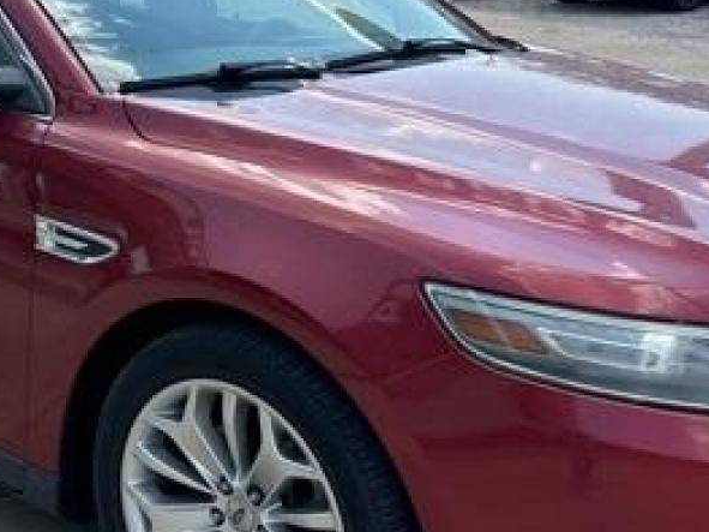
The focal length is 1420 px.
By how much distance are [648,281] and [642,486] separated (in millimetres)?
331

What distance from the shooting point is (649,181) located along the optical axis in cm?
275

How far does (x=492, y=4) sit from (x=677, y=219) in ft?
52.4

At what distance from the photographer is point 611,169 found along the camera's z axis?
110 inches

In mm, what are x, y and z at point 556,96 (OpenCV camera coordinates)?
(465, -395, 3365)

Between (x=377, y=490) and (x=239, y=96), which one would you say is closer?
(x=377, y=490)

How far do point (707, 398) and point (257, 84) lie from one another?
126 cm

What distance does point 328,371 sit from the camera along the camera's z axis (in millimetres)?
2526

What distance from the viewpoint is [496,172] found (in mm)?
2687

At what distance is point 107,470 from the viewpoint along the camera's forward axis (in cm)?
292

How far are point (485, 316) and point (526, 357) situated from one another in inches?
3.7

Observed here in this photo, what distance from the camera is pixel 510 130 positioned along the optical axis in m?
2.98

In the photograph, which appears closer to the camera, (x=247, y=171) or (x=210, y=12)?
(x=247, y=171)

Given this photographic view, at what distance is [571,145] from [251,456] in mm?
894

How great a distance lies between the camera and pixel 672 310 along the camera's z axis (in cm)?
237

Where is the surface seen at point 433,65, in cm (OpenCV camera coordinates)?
(20, -50, 356)

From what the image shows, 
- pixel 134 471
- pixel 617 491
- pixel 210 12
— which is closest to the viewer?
pixel 617 491

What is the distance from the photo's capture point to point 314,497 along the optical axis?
2.68 m

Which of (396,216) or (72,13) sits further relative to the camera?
(72,13)

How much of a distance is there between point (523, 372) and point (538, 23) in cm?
1435

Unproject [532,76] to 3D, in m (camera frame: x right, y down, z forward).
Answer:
(0.44, -0.47, 3.58)

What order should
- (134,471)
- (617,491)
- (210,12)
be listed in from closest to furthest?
(617,491), (134,471), (210,12)

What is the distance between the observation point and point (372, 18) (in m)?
3.79
